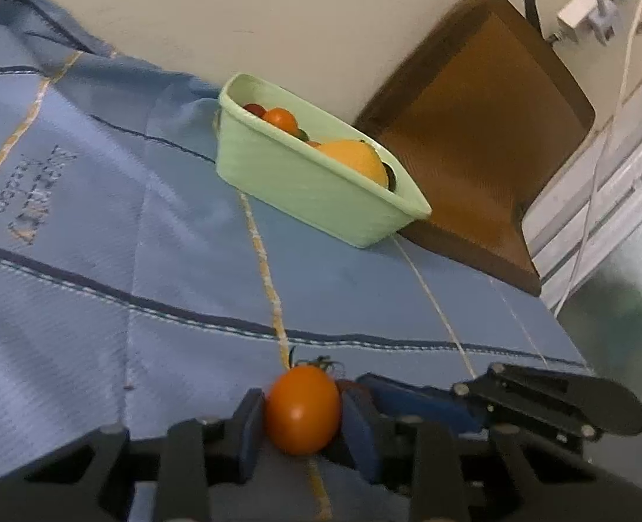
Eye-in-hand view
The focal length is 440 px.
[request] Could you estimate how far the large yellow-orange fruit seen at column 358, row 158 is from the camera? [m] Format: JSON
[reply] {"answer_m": 0.302}
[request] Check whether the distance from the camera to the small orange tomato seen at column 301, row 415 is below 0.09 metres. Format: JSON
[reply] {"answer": false}
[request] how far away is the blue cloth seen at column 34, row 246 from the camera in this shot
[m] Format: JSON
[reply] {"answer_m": 0.156}
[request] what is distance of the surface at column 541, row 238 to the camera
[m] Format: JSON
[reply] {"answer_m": 0.701}
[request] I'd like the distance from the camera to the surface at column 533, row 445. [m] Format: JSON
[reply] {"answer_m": 0.083}
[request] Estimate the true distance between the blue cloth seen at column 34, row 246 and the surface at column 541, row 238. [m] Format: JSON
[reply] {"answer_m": 0.743}
